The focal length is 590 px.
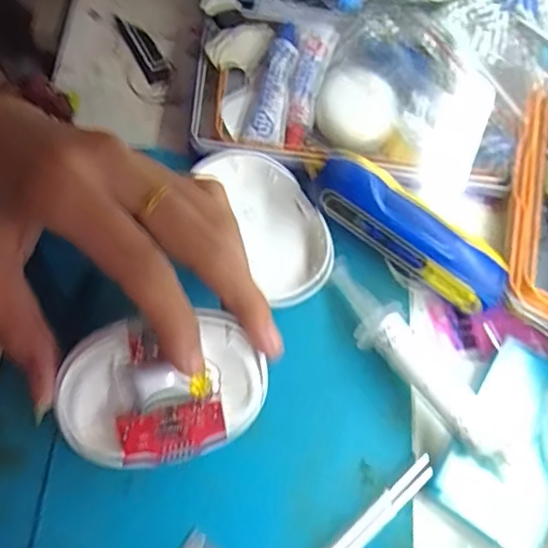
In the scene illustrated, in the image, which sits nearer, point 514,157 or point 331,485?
point 331,485

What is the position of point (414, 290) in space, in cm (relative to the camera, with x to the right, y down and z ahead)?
(7.7, 0.9, 32.0)

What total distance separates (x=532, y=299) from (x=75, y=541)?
23.3 centimetres

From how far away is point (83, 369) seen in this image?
23.5cm

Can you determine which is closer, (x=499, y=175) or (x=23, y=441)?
(x=23, y=441)

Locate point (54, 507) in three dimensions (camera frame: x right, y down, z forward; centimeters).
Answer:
(-9.5, 10.1, 25.3)

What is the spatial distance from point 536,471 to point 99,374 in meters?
0.205

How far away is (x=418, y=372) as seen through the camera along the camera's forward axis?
273 mm

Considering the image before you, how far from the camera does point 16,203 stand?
0.734 feet

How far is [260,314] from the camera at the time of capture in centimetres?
24.3

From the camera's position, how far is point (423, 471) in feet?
0.905

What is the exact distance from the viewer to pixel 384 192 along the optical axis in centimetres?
30.3

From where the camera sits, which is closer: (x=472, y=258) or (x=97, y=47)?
(x=472, y=258)

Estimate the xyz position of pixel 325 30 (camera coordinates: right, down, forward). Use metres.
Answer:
(0.031, -0.148, 0.356)

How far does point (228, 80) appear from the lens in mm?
337

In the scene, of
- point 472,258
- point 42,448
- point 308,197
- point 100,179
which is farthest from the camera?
point 308,197

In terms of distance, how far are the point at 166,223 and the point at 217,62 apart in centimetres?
14.4

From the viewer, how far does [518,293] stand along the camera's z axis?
281 millimetres

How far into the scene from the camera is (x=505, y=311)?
0.999 feet

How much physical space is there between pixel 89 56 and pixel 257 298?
0.669ft

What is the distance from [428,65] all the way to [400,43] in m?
0.031

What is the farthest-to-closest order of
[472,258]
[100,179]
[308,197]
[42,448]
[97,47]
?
1. [97,47]
2. [308,197]
3. [472,258]
4. [42,448]
5. [100,179]

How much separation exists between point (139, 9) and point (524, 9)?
0.230m
